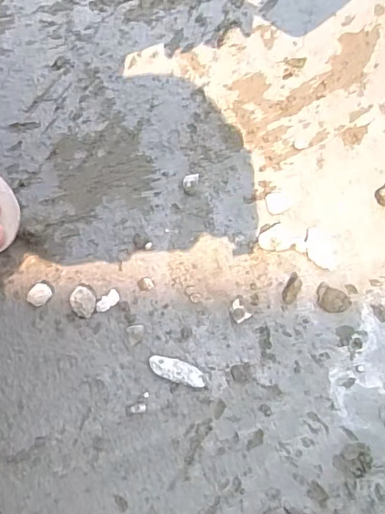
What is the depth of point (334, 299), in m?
0.461
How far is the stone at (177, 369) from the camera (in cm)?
45.1
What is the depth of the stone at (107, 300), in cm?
46.7
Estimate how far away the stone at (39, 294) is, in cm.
46.5
